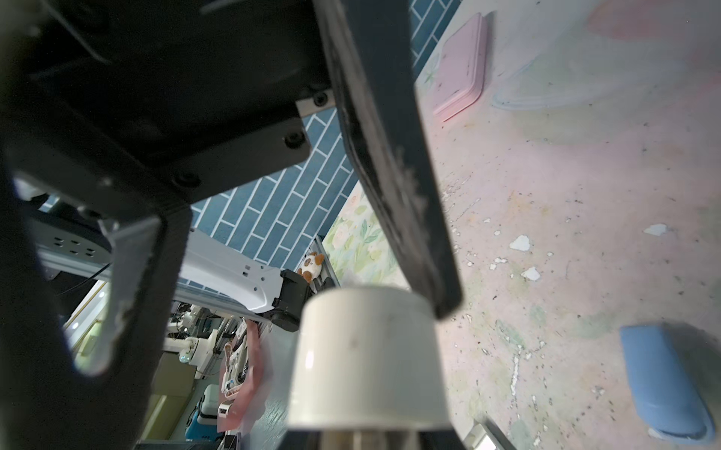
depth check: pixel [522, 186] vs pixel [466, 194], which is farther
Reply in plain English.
It would be pixel [466, 194].
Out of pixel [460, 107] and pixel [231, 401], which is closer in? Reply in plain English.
Pixel [460, 107] is closer.
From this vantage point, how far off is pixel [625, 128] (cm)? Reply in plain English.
Roughly 24.7 cm.
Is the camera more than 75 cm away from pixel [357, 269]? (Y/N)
N.
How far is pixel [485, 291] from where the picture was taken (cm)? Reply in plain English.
Approximately 29.4 cm.
